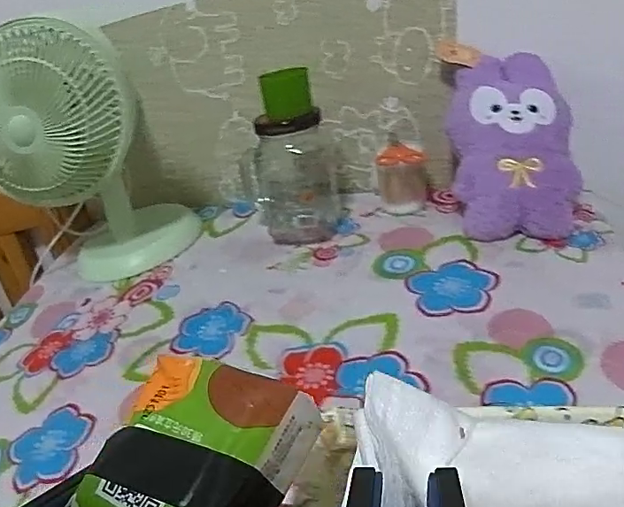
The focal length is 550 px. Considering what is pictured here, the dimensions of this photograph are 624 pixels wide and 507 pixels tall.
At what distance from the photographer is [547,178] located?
0.510m

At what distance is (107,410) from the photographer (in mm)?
415

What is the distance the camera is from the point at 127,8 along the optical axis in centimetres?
64.5

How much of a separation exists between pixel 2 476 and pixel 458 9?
65.1 centimetres

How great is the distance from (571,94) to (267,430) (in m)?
0.605

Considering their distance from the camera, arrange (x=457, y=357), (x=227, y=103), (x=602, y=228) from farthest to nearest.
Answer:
(x=227, y=103) → (x=602, y=228) → (x=457, y=357)

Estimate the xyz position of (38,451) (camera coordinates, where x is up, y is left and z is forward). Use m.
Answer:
(-0.148, 0.230, 0.385)

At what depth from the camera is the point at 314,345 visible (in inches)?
17.27

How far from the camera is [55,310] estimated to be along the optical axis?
587 mm

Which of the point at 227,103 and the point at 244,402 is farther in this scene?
the point at 227,103

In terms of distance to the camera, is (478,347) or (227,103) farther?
(227,103)

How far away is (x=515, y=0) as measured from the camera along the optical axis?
21.86 inches

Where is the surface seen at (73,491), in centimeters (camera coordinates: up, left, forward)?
(-6.2, 7.0, 13.2)

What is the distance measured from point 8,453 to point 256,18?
1.767ft

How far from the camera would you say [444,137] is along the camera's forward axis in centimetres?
65.5

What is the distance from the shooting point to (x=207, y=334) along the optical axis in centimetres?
48.2

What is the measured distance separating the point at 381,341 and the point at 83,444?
25.3 cm

